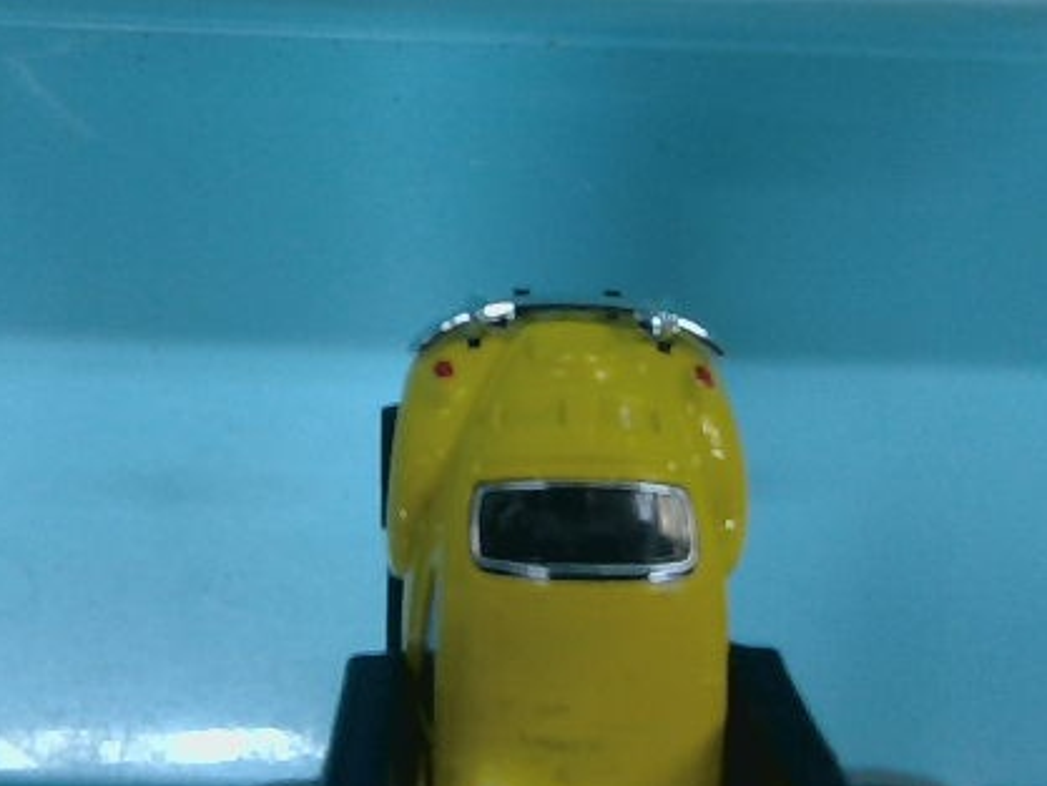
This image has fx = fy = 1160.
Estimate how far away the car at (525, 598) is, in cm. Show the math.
Actual size ≈ 4.1 cm
Opposite edges: (400, 598), (726, 598)
Size in pixels = 726 − 400 = 326 px
Distance = focal length × actual size / size in pixels = 1160 × 4.1 / 326 = 14.6 cm
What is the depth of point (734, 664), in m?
0.14
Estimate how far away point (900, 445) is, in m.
0.23
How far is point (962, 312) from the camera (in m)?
0.22
